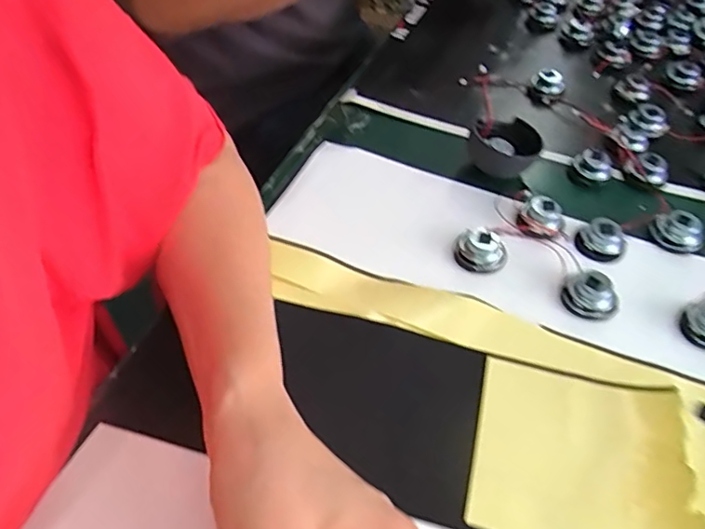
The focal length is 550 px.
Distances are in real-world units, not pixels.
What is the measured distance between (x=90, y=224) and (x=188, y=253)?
0.059m

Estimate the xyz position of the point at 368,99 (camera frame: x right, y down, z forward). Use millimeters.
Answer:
(15, -157, 518)

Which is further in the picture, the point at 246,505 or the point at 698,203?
the point at 698,203

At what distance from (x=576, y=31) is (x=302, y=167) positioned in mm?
393

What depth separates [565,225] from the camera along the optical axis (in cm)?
42.2

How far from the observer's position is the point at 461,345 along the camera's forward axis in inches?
13.82

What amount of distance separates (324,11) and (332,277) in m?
0.457

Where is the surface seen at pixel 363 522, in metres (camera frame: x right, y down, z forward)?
(0.004, 0.098, 0.213)

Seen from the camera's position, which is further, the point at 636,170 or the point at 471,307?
the point at 636,170

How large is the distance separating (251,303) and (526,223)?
0.229 metres

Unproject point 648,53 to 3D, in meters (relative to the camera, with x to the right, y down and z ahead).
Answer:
(0.341, -0.243, 0.618)

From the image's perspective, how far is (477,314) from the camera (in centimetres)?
36.1

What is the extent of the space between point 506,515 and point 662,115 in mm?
411

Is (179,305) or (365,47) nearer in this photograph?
(179,305)

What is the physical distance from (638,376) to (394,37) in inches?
17.84

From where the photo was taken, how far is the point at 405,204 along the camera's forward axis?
442 mm

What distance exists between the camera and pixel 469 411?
1.140 feet

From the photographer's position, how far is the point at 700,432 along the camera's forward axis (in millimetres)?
315

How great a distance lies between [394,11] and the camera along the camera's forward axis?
5.897ft

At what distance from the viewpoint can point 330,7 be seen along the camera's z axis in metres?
0.705

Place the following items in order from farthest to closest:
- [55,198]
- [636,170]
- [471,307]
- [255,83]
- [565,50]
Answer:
[255,83] > [565,50] > [636,170] > [471,307] > [55,198]

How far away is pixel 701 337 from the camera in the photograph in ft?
1.173

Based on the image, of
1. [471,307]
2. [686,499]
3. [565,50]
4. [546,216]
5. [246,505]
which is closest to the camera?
[246,505]
